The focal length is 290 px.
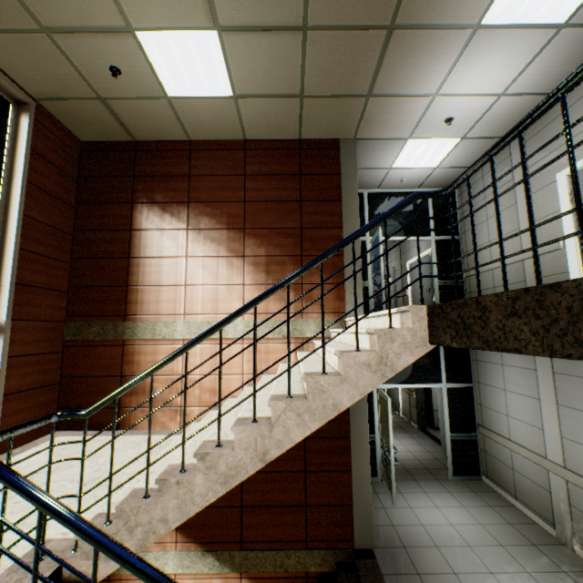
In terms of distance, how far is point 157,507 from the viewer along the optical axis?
2.08 m

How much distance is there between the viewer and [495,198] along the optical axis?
185cm

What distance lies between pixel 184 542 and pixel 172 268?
433 cm

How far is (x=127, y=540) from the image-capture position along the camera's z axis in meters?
2.05

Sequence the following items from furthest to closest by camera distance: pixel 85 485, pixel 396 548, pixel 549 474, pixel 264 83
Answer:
pixel 549 474 > pixel 396 548 > pixel 264 83 > pixel 85 485

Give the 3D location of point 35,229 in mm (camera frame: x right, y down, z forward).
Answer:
(-3828, -935, 4367)

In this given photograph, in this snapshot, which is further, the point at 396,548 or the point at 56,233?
the point at 56,233

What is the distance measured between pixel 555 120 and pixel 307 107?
392 cm

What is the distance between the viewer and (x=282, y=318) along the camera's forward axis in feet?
16.2

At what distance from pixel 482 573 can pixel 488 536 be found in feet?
2.92

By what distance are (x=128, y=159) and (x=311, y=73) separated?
3.55m

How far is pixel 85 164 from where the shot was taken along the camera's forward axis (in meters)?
5.30

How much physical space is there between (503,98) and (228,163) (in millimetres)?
4516

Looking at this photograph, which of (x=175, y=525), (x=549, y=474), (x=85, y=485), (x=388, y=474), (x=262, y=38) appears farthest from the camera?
(x=388, y=474)

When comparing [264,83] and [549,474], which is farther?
[549,474]

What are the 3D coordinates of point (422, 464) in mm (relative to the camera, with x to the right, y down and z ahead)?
(3232, 4268, 7207)

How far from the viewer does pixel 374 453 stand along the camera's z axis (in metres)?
6.53

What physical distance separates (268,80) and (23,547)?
5479mm

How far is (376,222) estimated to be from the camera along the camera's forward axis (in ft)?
7.97

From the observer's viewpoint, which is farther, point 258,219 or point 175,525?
point 258,219

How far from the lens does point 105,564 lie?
2027 millimetres

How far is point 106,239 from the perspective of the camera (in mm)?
5117

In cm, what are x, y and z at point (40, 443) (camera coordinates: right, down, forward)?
(-362, 218, 420)
